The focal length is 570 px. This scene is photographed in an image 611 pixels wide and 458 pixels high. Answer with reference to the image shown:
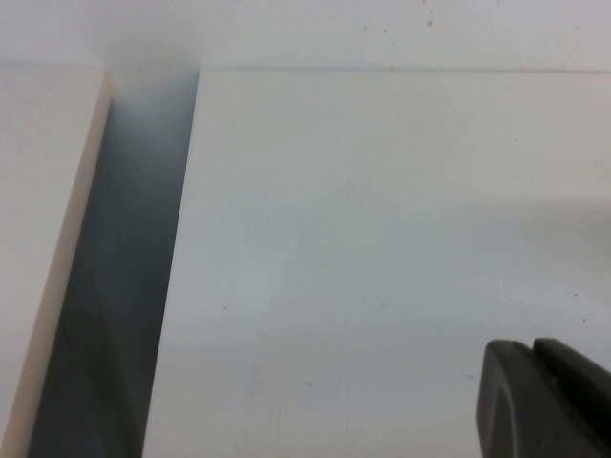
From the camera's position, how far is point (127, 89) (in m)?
0.593

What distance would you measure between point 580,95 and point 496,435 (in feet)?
1.819

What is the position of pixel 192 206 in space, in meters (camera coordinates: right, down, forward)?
(-0.078, -0.022, 0.411)

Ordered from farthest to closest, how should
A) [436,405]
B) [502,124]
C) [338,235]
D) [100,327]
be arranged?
[100,327], [502,124], [338,235], [436,405]

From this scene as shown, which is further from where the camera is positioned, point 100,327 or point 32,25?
point 100,327

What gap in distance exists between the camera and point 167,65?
57.8 centimetres

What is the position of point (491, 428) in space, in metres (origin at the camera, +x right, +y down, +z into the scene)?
(0.034, 0.035, 0.105)

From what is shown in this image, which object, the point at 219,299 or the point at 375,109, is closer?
the point at 219,299

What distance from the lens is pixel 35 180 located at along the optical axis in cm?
43.6

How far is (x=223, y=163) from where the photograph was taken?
1.490ft

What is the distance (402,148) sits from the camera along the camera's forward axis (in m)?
0.482

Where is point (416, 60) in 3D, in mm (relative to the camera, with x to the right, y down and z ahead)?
(117, -179, 589)

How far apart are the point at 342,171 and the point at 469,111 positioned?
16.1 centimetres

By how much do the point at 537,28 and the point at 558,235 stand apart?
27.2cm

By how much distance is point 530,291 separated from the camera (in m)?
0.360

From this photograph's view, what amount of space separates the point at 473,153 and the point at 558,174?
68 millimetres

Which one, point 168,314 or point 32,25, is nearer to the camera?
point 168,314

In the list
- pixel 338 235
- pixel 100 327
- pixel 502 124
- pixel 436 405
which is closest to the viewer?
pixel 436 405

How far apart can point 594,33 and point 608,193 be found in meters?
0.223

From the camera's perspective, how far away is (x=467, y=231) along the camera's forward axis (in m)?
0.402

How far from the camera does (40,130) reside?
0.490 m

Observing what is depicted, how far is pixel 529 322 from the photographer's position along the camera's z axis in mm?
339

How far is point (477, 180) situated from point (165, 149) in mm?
346
